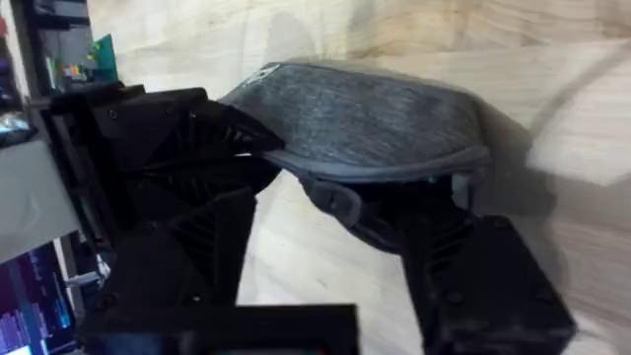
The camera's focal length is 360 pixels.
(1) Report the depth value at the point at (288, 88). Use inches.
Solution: Roughly 9.6 inches from the viewpoint.
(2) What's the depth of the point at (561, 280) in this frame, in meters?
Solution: Looks like 0.195 meters.
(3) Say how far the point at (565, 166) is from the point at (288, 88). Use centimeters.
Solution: 16.8 centimeters
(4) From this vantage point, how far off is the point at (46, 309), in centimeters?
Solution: That's 165.9 centimeters.
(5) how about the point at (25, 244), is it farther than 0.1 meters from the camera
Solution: Yes.
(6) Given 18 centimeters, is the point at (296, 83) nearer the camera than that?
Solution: No.
